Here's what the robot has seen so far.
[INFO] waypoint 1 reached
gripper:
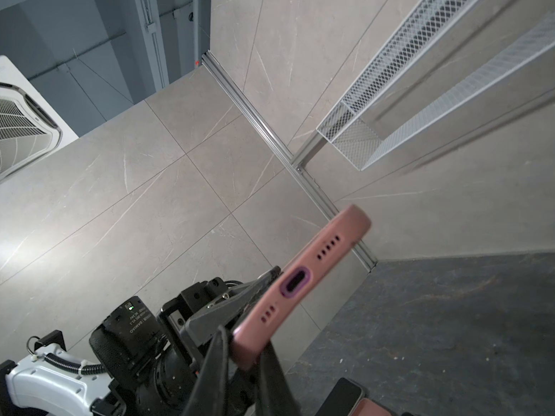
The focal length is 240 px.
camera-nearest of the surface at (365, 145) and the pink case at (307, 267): pink case at (307, 267)
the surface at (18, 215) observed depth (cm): 60.1
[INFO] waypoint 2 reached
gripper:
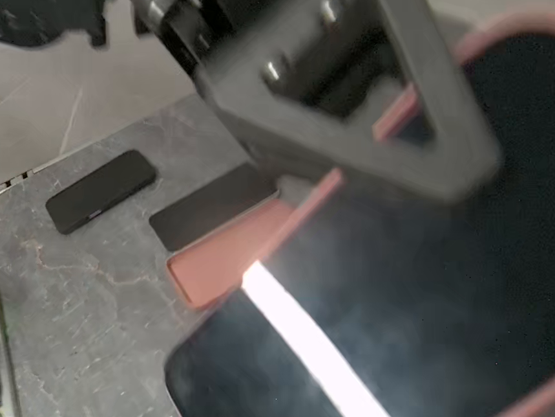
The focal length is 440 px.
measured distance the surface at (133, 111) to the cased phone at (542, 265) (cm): 71.4
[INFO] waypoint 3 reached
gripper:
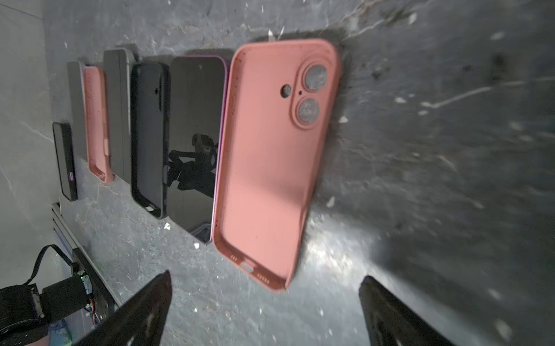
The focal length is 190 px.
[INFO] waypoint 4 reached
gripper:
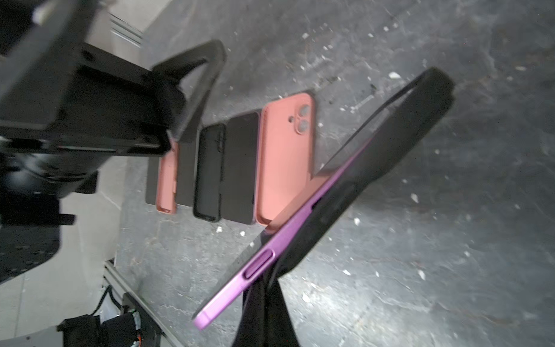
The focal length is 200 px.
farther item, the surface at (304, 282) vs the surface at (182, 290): surface at (182, 290)
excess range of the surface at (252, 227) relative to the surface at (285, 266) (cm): 19.0
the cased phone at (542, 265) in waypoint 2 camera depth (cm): 12.9
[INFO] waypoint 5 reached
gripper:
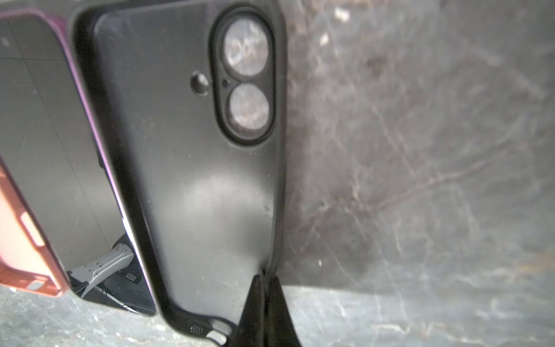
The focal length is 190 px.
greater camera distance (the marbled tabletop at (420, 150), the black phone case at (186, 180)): black phone case
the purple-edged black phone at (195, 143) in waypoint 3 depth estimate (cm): 17.3
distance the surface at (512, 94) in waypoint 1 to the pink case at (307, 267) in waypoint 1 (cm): 49.5
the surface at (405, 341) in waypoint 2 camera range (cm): 13.1
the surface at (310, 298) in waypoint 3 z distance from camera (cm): 13.3
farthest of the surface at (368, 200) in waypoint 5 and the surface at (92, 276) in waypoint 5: surface at (92, 276) in waypoint 5
